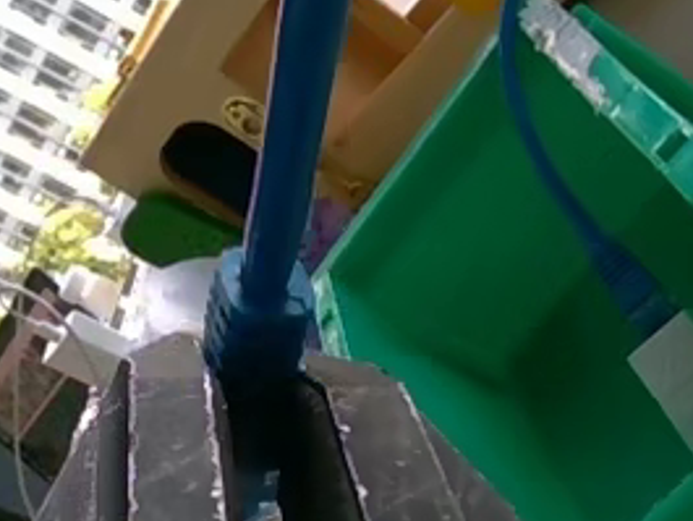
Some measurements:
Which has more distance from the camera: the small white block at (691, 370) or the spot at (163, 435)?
The small white block at (691, 370).
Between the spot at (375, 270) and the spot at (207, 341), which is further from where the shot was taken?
The spot at (375, 270).
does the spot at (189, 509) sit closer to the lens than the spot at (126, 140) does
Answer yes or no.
Yes.
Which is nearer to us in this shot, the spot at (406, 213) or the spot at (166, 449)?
The spot at (166, 449).
